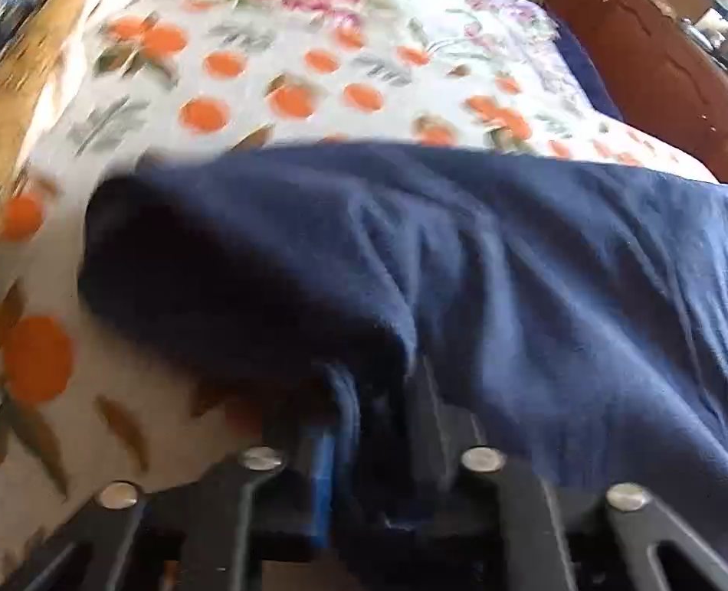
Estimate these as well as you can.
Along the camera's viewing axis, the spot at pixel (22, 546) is 8.8 cm out.
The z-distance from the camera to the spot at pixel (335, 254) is 12.5 cm.
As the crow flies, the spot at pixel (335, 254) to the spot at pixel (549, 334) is 8.0 cm.
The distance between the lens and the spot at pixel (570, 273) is 18.3 cm.
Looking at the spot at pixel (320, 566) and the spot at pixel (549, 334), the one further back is the spot at pixel (549, 334).
